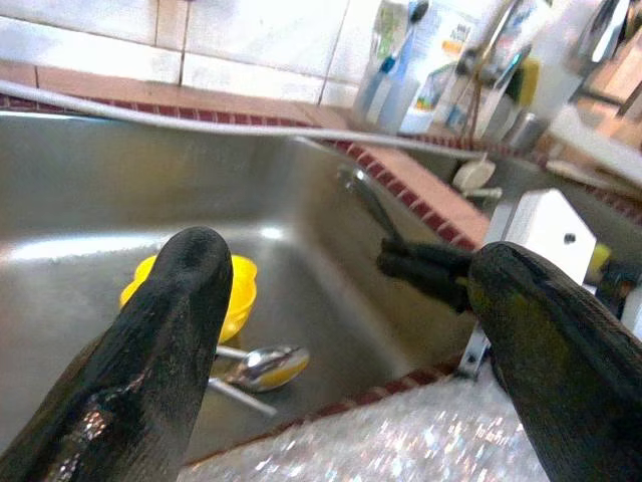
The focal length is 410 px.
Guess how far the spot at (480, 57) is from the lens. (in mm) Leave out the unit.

615

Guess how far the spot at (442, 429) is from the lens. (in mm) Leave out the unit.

158

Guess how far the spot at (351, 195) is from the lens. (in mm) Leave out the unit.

456

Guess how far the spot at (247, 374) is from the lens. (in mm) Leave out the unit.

345

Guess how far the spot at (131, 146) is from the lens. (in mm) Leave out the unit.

363

